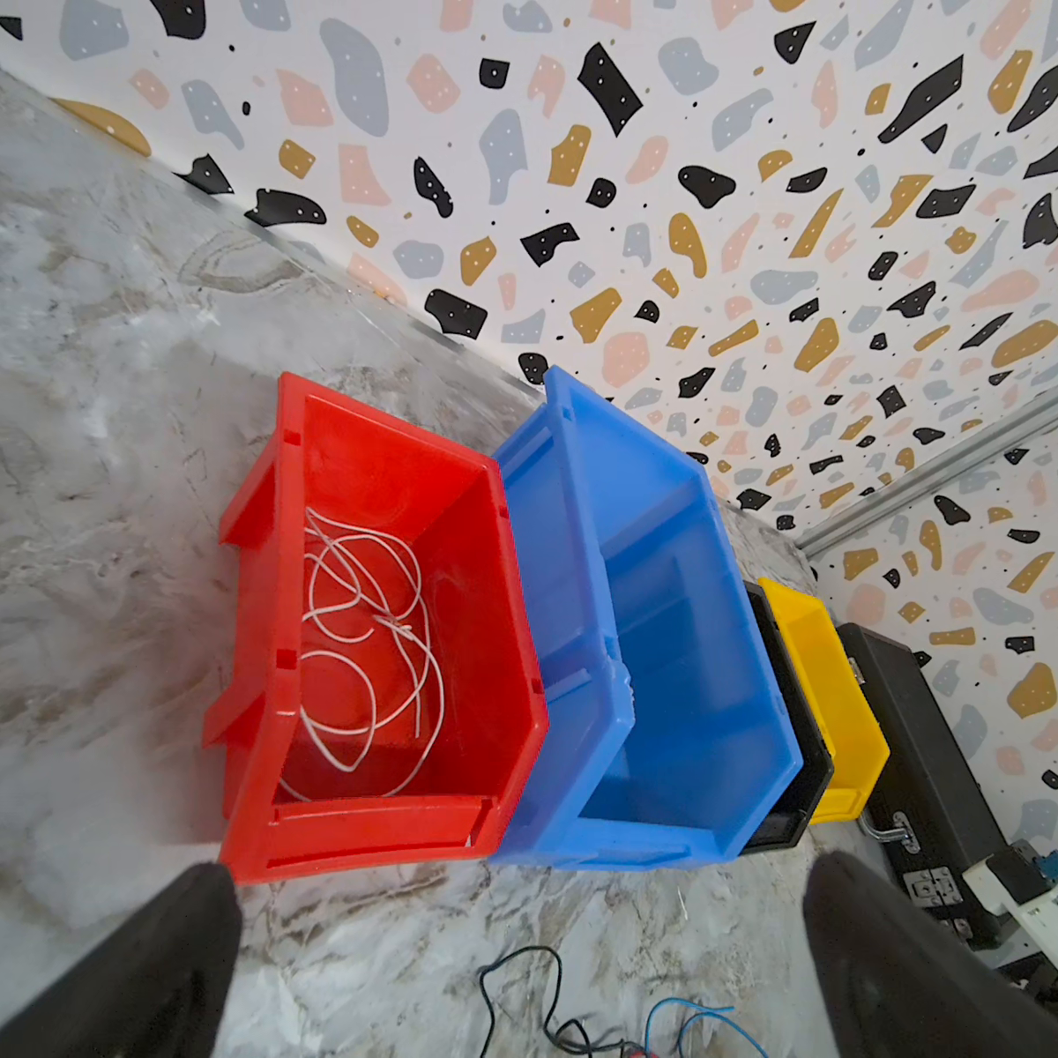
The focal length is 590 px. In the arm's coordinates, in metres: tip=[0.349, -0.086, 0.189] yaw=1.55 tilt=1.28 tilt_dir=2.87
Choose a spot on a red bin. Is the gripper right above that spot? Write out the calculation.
Red bin: at (346, 465)
Going straight down, the gripper lands at: (184, 996)
Error right in the picture ≈ -0.010 m (measured parallel to the ground, though from here the point appears right of the landing spot)
Error up in the picture ≈ 0.197 m
Picture right, in the arm's axes = (cos(yaw), sin(yaw)) = (cos(1.55), sin(1.55)) = (0.021, 1.000)
Picture up, in the arm's axes = (-sin(yaw), cos(yaw)) = (-1.000, 0.021)
Move = error right * picture right + error up * picture up = -0.010 * (0.021, 1.000) + 0.197 * (-1.000, 0.021) = (-0.197, -0.006) m
Goal = tip + move = (0.349, -0.086) + (-0.197, -0.006) = (0.152, -0.092) m
Length of the move = sqrt((-0.197)^2 + (-0.006)^2) = 0.197 m
Lined up (within 0.02 m)? 0.197 >= 0.02, so no
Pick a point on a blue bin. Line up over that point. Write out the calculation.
Blue bin: at (657, 784)
Going straight down, the gripper lands at: (184, 996)
Error right in the picture ≈ 0.235 m
Error up in the picture ≈ 0.115 m
Picture right, in the arm's axes = (cos(yaw), sin(yaw)) = (cos(1.55), sin(1.55)) = (0.021, 1.000)
Picture up, in the arm's axes = (-sin(yaw), cos(yaw)) = (-1.000, 0.021)
Move = error right * picture right + error up * picture up = 0.235 * (0.021, 1.000) + 0.115 * (-1.000, 0.021) = (-0.110, 0.237) m
Goal = tip + move = (0.349, -0.086) + (-0.110, 0.237) = (0.239, 0.151) m
Length of the move = sqrt((-0.110)^2 + 0.237^2) = 0.261 m
Lined up before moving (within 0.02 m)? 0.261 >= 0.02, so no
